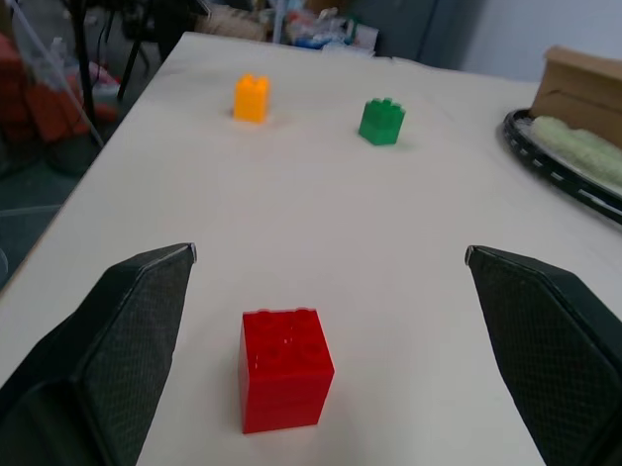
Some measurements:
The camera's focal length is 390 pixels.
Which is further into the scene, the spot at (540, 379) or the spot at (488, 327)? Answer: spot at (488, 327)
The spot at (119, 290) is how far from the camera in inches? Number only. Answer: 3
Can you tell how much farther the camera is from the spot at (526, 151) than from the spot at (103, 173) in inches? Number only. Answer: 5
how far is the spot at (540, 379) from the spot at (526, 151) in real life
Give it in inches. Number only. Answer: 15
